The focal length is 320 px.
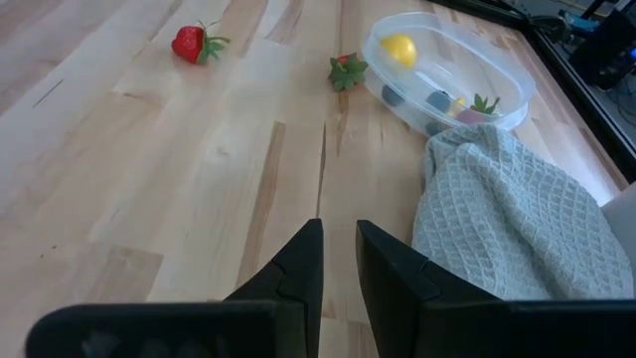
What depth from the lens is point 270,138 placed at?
26.4 centimetres

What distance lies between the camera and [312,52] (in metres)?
0.361

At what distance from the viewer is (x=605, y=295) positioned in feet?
0.562

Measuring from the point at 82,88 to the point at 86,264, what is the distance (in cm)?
14.7

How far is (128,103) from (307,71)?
17.0cm

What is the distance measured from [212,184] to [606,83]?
3764mm

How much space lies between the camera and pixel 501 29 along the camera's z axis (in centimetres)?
57.4

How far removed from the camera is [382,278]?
0.269 feet

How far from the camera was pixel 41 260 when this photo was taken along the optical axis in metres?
0.169

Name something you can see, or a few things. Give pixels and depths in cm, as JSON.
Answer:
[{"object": "cloth", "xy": [517, 215], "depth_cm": 19.4}, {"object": "container", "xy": [444, 74], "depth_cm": 40.2}]

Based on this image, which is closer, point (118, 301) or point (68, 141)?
point (118, 301)

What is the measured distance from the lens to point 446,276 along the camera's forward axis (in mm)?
69

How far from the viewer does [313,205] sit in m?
0.235

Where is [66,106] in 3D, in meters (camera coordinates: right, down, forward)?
(-0.181, -0.051, 0.231)

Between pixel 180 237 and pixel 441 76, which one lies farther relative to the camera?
pixel 441 76

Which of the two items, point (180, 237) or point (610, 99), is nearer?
point (180, 237)

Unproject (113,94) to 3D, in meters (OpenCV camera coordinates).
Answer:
(-0.158, -0.064, 0.250)

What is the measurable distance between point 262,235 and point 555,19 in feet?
2.193
